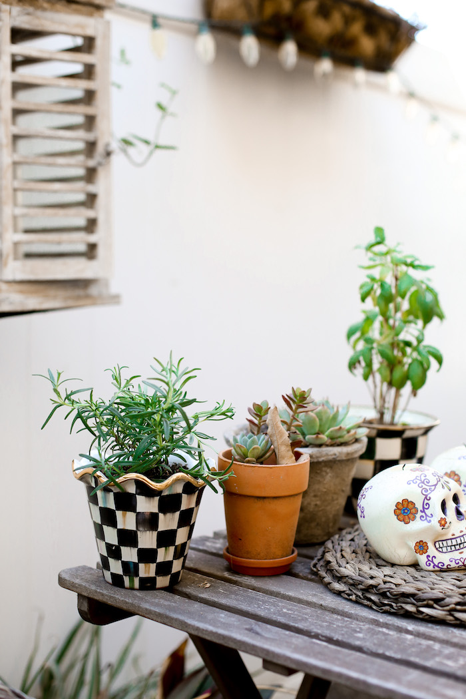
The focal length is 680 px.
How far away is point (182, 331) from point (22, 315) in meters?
0.55

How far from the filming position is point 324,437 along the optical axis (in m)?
1.11

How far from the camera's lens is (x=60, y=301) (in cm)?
122

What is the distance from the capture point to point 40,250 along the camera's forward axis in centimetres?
126

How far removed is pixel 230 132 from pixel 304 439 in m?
1.23

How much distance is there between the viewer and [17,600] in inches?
60.6

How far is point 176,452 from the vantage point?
3.22 ft

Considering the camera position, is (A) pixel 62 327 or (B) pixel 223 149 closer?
(A) pixel 62 327

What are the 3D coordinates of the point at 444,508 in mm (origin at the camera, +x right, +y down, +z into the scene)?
(294, 221, 942)

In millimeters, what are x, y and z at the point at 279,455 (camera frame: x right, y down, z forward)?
(68, 155, 997)

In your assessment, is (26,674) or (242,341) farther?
(242,341)

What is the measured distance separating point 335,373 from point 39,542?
48.7 inches

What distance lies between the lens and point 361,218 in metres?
2.54

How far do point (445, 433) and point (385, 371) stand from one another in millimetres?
1747

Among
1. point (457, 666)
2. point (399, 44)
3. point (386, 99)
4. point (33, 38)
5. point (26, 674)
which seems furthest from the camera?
point (386, 99)

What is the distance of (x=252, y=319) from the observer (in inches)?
84.0

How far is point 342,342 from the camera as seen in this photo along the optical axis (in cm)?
248

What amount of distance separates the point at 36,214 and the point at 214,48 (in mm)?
1068

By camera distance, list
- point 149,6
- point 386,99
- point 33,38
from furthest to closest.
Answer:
point 386,99 → point 149,6 → point 33,38

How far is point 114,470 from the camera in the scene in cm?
89

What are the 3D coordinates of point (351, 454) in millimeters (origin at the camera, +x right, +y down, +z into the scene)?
(195, 173, 1119)

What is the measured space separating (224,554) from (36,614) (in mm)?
762

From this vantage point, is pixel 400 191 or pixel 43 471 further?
pixel 400 191
